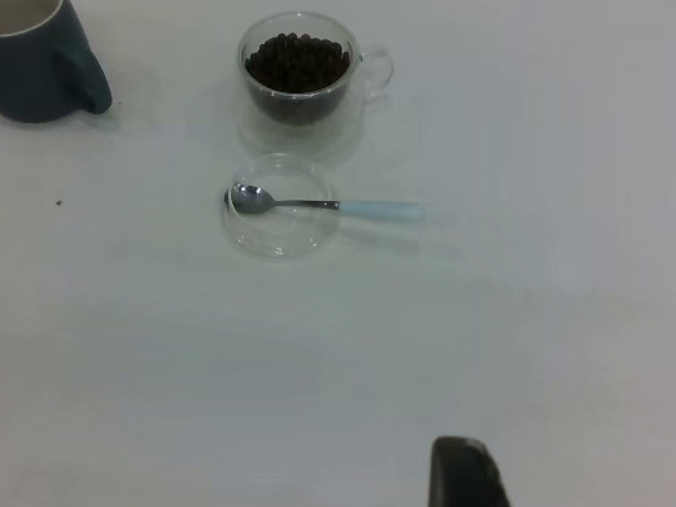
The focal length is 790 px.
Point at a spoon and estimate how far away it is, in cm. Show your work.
Location: (251, 199)
Endpoints: (230, 198), (419, 218)
Size in pixels = sqrt((419 - 230)^2 + (218 - 198)^2) = 190 px
Physical size: about 13.9 cm
Distance from the camera = focal length * physical size / size in pixels = 790 * 13.9 / 190 = 57.8 cm
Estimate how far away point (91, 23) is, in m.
0.69
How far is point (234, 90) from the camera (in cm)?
64.8
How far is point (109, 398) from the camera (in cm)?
50.4
